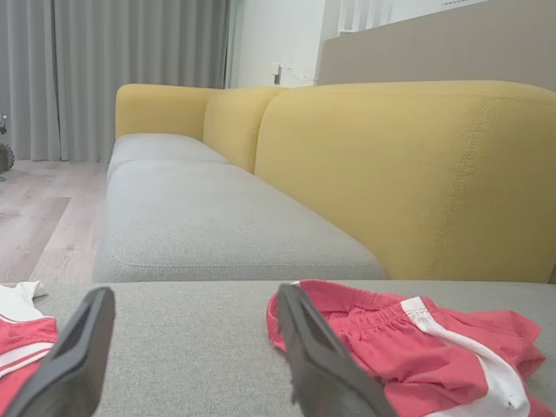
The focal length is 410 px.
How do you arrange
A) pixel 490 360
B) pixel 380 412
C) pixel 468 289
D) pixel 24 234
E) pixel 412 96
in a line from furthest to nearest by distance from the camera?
pixel 24 234, pixel 412 96, pixel 468 289, pixel 490 360, pixel 380 412

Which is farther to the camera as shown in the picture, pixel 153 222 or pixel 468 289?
pixel 153 222

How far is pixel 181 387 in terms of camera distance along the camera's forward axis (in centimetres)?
32.3

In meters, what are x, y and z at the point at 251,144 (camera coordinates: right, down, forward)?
(-0.120, -0.277, 1.874)

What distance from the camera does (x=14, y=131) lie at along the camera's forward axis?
10.878 ft

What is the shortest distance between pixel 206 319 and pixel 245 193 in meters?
0.743

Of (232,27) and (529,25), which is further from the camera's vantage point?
(232,27)

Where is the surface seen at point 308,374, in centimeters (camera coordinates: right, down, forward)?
(0.6, 3.3, 8.0)

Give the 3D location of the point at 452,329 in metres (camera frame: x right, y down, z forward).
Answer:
(0.153, 0.108, 0.389)

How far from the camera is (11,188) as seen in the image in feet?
7.713

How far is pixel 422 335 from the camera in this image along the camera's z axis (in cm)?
37.5

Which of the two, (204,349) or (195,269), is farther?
(195,269)

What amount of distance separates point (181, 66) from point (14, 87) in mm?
1440

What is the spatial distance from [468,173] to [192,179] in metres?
0.756

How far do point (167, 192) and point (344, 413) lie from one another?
1.051 meters

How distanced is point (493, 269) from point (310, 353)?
34.53 inches

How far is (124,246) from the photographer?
0.728 meters

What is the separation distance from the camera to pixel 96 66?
345.3 centimetres

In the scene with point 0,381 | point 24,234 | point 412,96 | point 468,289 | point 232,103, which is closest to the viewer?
point 0,381

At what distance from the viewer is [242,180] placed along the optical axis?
1.420 meters

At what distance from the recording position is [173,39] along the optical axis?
362.3 cm

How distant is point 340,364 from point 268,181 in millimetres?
1561

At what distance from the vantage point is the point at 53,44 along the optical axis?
3.305 meters
